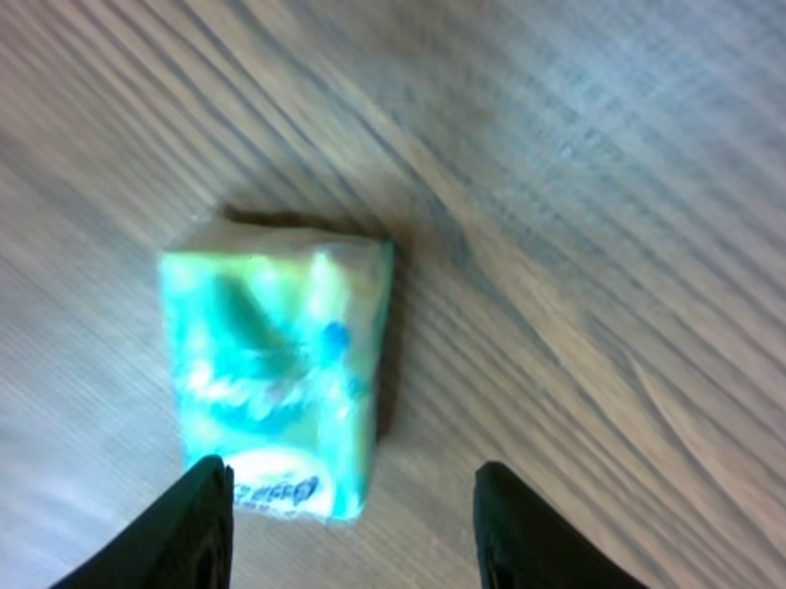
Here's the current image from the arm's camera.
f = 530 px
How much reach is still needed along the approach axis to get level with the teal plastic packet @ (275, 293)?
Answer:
0.03 meters
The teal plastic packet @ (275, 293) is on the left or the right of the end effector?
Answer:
Left
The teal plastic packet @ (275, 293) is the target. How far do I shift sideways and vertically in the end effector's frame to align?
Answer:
Left by 0.02 meters, up by 0.02 meters
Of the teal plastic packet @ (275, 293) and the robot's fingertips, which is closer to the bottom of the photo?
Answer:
The robot's fingertips
